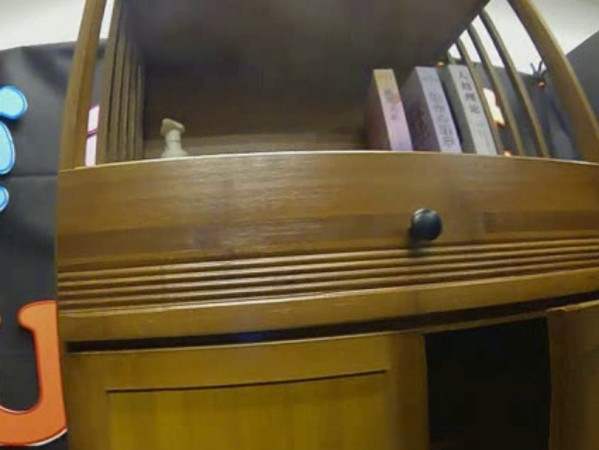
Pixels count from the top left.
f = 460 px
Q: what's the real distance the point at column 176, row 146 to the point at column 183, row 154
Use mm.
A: 21 millimetres
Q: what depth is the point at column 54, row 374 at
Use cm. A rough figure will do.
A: 63 centimetres
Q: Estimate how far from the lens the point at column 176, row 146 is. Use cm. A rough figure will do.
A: 67 centimetres
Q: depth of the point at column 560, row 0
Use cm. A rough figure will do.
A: 161 centimetres
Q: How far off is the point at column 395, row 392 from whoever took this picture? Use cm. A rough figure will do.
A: 30 centimetres
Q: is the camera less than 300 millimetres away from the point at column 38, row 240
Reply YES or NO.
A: NO
